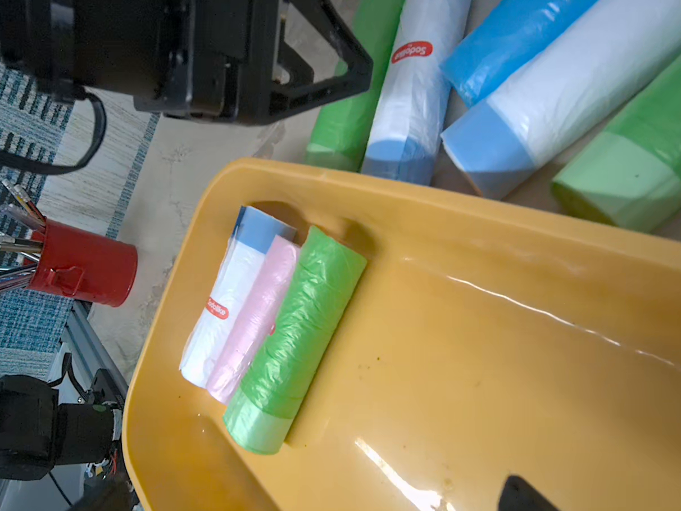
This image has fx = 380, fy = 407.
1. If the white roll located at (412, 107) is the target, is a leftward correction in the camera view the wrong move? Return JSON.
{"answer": "yes"}
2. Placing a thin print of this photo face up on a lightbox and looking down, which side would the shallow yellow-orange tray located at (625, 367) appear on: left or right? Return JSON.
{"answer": "right"}
